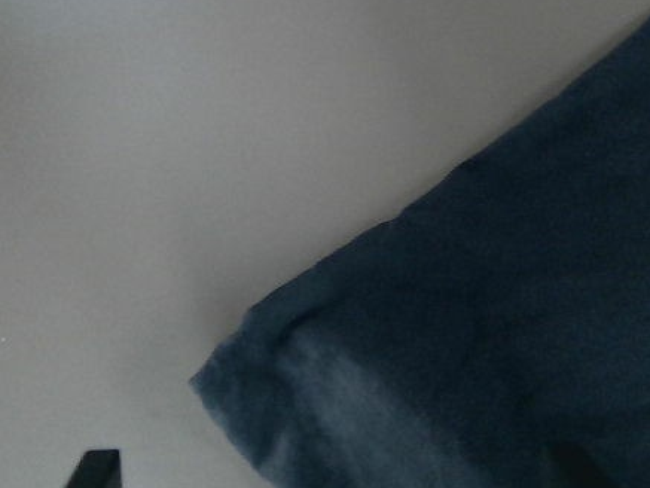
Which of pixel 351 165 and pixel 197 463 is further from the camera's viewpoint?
pixel 351 165

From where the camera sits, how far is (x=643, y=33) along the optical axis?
10.05 inches

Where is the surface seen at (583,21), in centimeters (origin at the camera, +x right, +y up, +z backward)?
(9.4, 8.1, -25.5)

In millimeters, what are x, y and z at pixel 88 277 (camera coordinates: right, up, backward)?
(-88, -13, -254)

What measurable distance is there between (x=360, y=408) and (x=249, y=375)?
0.130 ft

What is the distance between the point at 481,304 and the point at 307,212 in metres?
0.07

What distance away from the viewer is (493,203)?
0.25 metres

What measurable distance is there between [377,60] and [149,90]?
0.296 ft

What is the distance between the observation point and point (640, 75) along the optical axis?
255 mm

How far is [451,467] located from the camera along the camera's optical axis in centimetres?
23.4

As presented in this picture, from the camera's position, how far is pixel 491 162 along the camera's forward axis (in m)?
0.26

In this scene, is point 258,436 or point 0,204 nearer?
point 258,436

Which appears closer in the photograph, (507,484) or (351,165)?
(507,484)

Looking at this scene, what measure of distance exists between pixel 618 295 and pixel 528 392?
4.5cm

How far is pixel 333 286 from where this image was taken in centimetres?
24.9

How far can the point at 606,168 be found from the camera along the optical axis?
0.25 meters

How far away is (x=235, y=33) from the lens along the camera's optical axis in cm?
26.9

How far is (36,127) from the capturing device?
0.27 m

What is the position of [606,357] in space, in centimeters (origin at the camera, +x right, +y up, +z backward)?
(9.3, -3.8, -24.0)

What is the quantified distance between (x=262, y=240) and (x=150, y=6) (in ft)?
0.35

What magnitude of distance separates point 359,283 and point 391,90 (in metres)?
0.07
